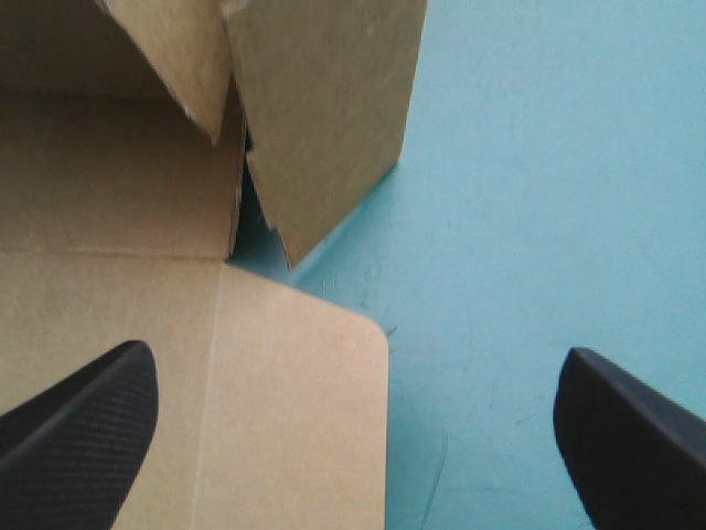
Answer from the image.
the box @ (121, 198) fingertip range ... 0.249 metres
